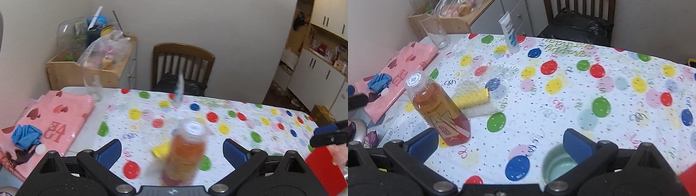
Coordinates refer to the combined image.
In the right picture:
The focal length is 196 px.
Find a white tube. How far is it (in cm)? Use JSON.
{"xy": [511, 35], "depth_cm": 52.5}
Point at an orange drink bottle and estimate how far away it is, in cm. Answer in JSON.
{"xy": [440, 113], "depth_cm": 33.7}
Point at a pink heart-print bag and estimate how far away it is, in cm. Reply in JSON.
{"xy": [401, 74], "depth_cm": 65.4}
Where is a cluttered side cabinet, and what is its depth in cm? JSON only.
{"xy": [465, 19], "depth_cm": 76.4}
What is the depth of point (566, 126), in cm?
37.4
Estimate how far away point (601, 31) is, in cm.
89.9
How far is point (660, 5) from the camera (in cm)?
76.7
